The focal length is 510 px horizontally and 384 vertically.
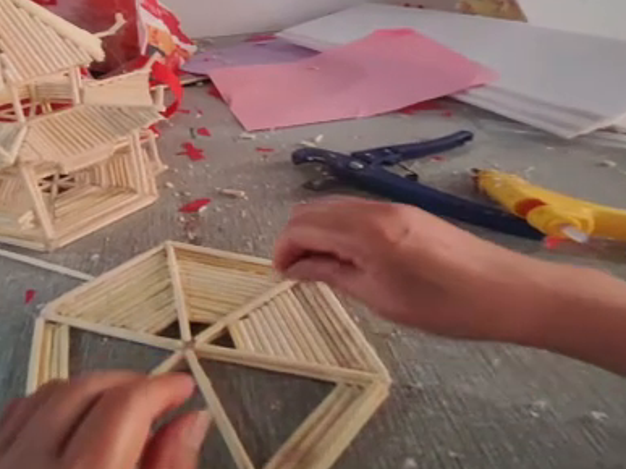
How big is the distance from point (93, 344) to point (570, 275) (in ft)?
0.798

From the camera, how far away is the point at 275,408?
298mm

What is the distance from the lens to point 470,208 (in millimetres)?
415

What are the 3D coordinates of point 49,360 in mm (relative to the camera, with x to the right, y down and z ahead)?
(-145, 91, 296)

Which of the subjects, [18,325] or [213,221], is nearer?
[18,325]

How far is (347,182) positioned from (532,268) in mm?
206

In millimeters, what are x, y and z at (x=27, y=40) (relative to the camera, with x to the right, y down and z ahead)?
(-184, -162, 276)

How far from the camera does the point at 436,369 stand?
32.6 cm

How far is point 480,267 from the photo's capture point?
250mm

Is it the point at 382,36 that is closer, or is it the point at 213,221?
the point at 213,221

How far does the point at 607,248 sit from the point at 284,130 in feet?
0.938

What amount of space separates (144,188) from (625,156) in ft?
1.393

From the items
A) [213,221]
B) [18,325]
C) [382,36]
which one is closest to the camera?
[18,325]

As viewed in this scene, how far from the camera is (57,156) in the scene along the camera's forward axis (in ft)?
1.053

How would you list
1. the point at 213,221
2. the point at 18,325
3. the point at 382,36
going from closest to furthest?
the point at 18,325 → the point at 213,221 → the point at 382,36

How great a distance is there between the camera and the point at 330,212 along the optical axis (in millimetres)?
268

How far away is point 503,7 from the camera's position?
847 mm

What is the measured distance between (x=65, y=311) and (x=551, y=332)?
247mm

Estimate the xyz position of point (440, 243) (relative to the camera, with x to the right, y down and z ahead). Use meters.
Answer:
(0.052, 0.002, 0.253)

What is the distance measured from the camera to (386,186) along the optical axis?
437 mm

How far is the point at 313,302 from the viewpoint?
343 millimetres

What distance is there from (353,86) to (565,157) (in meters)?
0.232
